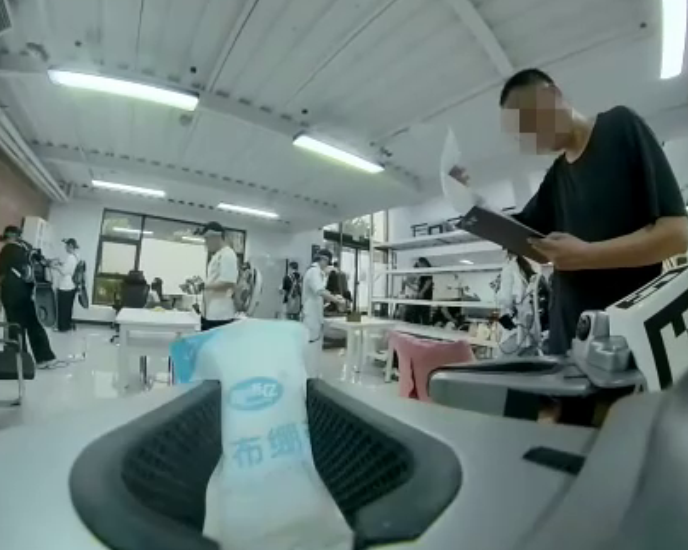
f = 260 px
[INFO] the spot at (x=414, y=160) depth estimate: 3.837 m
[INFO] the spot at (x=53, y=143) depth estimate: 1.922 m
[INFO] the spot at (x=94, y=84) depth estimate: 1.045 m
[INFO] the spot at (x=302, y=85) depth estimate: 2.155 m
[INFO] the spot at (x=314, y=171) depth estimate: 4.072 m
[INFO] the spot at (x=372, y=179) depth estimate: 4.447 m
